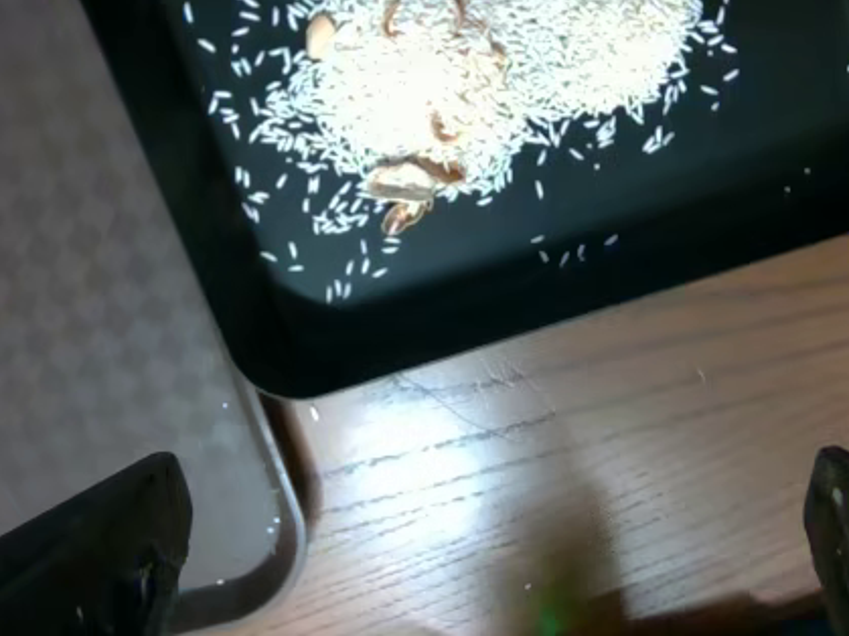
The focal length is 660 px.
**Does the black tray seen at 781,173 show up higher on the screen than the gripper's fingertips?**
yes

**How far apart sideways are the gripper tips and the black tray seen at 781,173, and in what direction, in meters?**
0.117 meters to the right

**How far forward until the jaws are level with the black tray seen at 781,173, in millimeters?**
about 183 millimeters

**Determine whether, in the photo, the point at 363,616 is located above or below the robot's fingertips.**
below

